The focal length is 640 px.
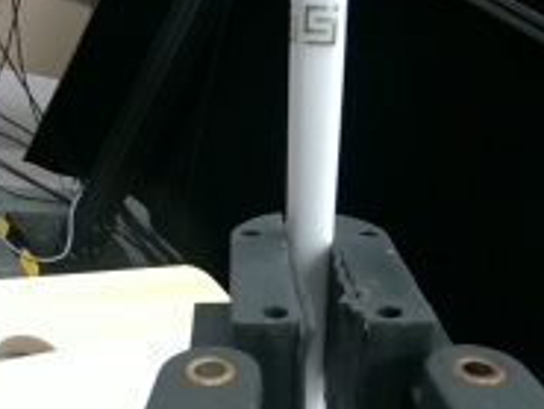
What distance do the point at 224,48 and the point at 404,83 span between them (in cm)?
43.7

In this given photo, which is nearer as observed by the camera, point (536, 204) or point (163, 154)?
point (536, 204)

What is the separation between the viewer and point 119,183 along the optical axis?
161.6 centimetres

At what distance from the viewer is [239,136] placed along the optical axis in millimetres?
1464

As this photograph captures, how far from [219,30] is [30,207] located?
0.786 meters

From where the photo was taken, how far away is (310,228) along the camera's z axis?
0.101 m

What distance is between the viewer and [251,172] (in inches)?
57.19

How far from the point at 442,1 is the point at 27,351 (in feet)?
3.349

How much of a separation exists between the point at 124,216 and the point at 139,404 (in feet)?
4.444

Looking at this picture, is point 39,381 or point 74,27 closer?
point 39,381

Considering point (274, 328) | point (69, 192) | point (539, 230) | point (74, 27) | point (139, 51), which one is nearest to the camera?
point (274, 328)

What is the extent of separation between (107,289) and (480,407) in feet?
1.720

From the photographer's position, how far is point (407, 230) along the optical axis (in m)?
1.253

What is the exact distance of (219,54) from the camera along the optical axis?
1.472 meters

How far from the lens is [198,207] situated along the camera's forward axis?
1.553 metres

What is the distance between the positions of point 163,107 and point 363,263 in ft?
4.903

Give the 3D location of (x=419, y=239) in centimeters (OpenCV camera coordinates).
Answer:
(28.2, 6.9, 123.8)

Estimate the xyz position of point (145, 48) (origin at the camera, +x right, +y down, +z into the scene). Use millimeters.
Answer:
(-301, -368, 1513)

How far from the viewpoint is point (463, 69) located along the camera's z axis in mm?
1184

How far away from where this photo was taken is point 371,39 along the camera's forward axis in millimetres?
1282

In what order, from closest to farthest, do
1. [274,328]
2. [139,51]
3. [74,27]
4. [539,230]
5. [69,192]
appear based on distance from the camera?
1. [274,328]
2. [539,230]
3. [139,51]
4. [74,27]
5. [69,192]

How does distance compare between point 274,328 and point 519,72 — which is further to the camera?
point 519,72

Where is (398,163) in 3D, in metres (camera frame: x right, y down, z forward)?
(0.246, -0.080, 1.261)
